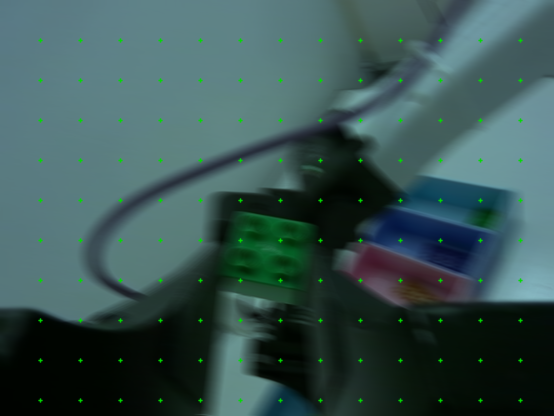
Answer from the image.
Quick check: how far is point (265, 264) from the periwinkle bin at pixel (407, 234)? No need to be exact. 0.50 m
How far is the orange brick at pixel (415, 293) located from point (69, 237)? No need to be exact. 0.61 m
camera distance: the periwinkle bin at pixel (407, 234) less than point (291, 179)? yep
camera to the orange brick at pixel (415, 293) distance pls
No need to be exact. 0.51 m
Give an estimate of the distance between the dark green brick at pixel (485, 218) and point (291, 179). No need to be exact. 0.46 m
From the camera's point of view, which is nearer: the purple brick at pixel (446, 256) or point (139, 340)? point (139, 340)
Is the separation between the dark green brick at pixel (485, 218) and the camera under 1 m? yep
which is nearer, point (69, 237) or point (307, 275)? point (307, 275)
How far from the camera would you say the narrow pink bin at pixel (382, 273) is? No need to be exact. 0.57 m
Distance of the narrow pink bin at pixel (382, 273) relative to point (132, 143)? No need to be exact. 0.53 m
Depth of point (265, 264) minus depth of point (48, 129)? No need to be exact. -0.43 m
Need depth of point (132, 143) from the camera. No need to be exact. 0.66 m
